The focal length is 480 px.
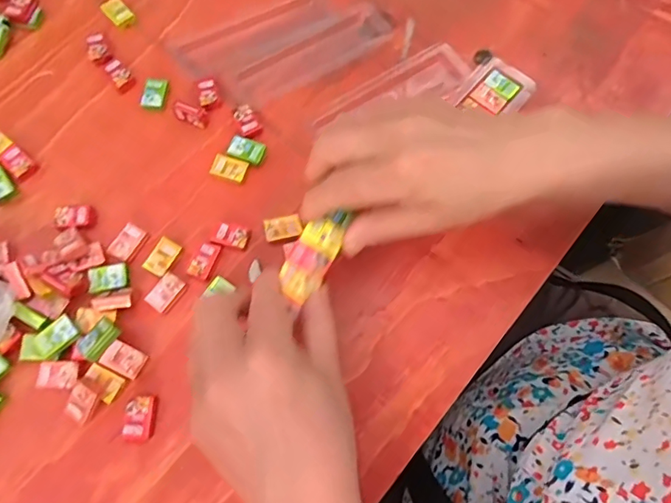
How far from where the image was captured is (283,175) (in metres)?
0.36

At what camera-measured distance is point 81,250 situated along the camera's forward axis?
0.32 meters

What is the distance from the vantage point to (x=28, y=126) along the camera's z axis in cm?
36.7

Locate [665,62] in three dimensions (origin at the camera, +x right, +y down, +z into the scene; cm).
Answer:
(26.8, -15.3, 38.5)

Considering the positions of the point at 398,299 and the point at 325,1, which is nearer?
the point at 398,299

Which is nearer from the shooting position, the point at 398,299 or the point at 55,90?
the point at 398,299

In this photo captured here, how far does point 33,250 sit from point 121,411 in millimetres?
131

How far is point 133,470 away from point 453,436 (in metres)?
0.23

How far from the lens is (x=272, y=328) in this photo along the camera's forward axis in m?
0.23

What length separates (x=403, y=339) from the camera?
322 millimetres

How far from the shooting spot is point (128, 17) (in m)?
0.40

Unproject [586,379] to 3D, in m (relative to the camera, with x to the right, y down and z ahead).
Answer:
(0.184, 0.094, 0.350)

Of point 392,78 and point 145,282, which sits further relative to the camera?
point 392,78

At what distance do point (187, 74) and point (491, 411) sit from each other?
1.141 feet

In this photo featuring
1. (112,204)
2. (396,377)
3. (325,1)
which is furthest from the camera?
(325,1)

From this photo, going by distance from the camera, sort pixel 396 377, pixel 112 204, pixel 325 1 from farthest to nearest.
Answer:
pixel 325 1
pixel 112 204
pixel 396 377

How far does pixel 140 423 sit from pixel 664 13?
0.52 meters

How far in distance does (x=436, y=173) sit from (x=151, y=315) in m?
0.21

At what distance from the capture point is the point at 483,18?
1.320ft

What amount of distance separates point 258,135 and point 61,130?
15.1 centimetres

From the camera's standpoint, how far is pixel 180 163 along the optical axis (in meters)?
0.36

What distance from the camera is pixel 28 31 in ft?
1.30

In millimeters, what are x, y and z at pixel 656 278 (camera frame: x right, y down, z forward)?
(428, 36, 633)
